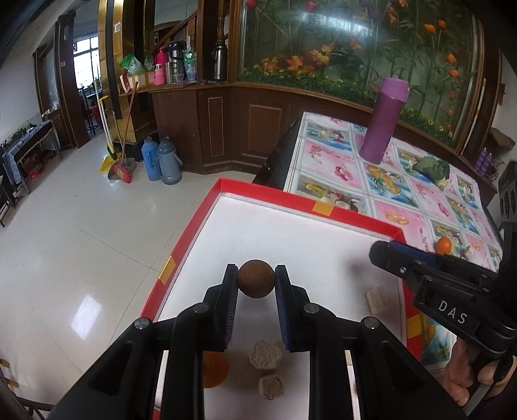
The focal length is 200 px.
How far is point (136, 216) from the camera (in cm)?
126.3
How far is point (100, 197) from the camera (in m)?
1.370
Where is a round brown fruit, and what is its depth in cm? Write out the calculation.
Pixel: (255, 277)
Edge pixels: (256, 259), (256, 298)
Apparent size = 298 − 259 = 39 px
True size ≈ 2.3 cm
Distance = focal length × true size / apparent size = 200 × 2.3 / 39 = 11.8 cm
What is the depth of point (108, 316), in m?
0.767
